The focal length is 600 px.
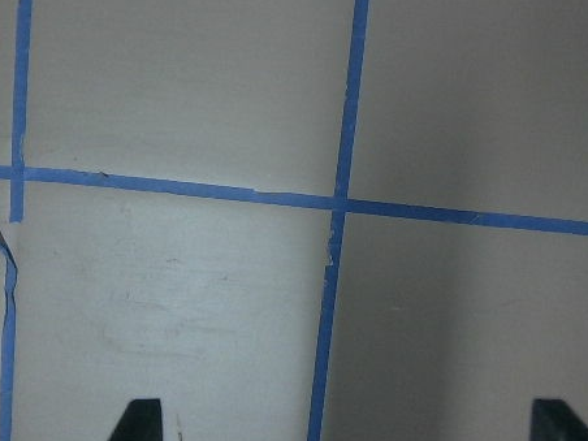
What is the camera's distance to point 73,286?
1.518 feet

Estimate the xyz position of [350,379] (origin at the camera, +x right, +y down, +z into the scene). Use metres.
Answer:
(0.043, 0.121, 0.466)

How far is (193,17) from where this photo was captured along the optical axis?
427 millimetres

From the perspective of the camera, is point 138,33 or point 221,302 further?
point 221,302

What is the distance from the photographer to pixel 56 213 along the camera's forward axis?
0.454 m

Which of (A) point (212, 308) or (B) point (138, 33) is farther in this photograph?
(A) point (212, 308)

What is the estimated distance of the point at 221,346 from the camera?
466 mm

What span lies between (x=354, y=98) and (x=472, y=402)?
0.815 feet

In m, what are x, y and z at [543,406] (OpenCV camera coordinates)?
(0.058, 0.043, 0.142)

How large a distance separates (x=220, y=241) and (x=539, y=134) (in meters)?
0.246

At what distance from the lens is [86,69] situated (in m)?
0.436

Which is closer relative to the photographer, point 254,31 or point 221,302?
point 254,31

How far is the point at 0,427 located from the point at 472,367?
372 mm

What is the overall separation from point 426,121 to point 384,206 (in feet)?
0.224

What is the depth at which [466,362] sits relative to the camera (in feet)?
1.512

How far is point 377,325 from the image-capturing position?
1.505ft

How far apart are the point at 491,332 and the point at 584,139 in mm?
157

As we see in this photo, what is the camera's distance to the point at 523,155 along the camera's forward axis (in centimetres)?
43.4

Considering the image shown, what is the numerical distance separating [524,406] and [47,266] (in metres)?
0.379

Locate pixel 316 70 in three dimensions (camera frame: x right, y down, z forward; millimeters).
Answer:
(16, -108, 429)

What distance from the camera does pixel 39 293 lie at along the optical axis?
46.4 centimetres
